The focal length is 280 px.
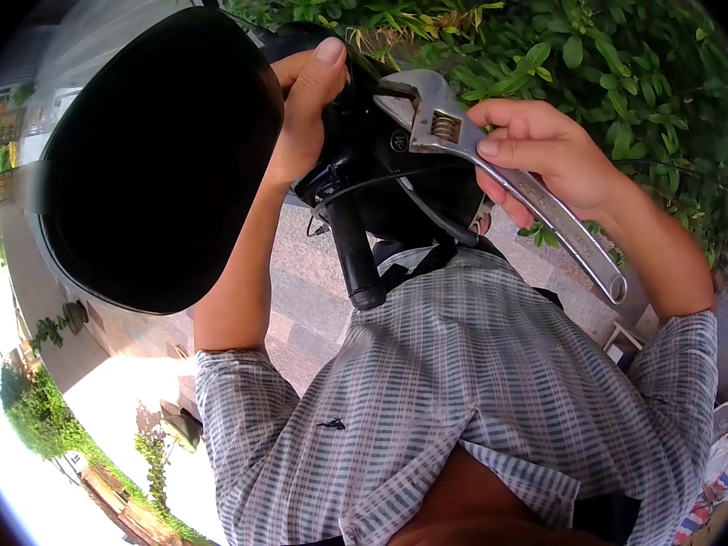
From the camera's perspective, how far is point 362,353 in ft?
0.896

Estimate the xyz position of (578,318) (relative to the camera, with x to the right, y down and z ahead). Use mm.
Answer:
(1341, 279, 1354)

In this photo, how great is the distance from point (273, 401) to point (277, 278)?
1.457 metres

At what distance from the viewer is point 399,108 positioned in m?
0.191

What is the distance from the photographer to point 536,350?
0.721 ft

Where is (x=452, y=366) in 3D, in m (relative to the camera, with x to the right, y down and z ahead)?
(0.078, 0.083, 0.229)

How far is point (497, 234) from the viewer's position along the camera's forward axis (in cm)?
128.0

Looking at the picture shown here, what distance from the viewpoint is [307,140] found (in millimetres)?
161

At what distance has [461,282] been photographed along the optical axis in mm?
334

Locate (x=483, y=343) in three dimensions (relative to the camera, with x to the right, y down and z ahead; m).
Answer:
(0.117, 0.069, 0.251)

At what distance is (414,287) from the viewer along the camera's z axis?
35.2 cm

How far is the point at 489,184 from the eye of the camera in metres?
0.197

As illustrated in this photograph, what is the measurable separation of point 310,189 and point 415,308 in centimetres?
18.0

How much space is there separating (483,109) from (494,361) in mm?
214

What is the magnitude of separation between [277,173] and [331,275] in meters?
1.357

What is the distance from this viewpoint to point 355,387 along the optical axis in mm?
237

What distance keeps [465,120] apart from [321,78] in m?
0.118

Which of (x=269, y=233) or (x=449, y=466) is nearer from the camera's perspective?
(x=449, y=466)

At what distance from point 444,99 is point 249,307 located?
0.265 m
